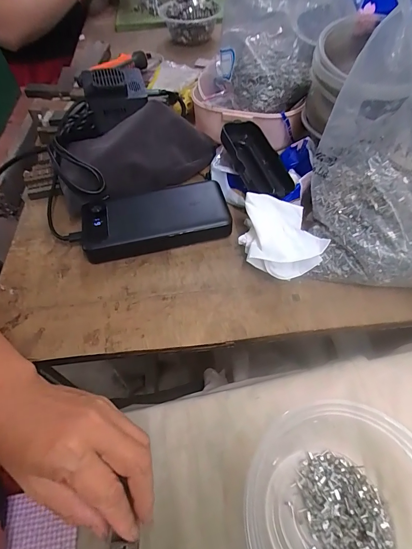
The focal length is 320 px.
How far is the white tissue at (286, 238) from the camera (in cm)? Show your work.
Opposite edges: (246, 213), (330, 241)
True size ≈ 8.8 cm
Size in pixels = √((330 - 246)² + (241 - 213)²) = 89 px
Depth = focal length × true size / size in pixels = 320 × 8.8 / 89 = 31.6 cm
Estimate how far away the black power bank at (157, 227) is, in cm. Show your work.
Opposite edges: (81, 235), (228, 207)
True size ≈ 16.3 cm
Size in pixels = √((228 - 81)² + (235 - 207)²) = 150 px
Depth = focal length × true size / size in pixels = 320 × 16.3 / 150 = 34.8 cm
